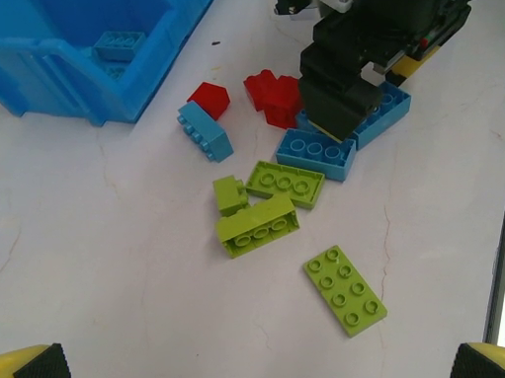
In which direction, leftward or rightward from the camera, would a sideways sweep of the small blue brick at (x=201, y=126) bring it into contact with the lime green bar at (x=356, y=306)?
rightward

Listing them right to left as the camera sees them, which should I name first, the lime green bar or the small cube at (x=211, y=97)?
the lime green bar

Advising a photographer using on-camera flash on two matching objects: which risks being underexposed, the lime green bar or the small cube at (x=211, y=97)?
the small cube

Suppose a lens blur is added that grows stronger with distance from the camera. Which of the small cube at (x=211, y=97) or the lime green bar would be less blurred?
the lime green bar

